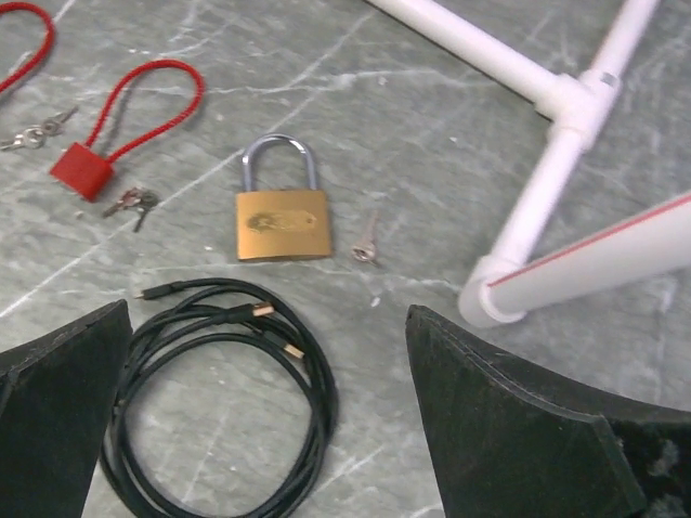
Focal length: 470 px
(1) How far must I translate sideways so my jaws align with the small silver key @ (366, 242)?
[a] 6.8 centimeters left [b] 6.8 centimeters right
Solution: b
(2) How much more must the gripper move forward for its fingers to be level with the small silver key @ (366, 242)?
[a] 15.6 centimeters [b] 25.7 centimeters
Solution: a
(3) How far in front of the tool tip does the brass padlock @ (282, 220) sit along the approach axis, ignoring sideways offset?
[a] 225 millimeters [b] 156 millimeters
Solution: b
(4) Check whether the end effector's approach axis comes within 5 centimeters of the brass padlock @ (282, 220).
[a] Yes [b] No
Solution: b
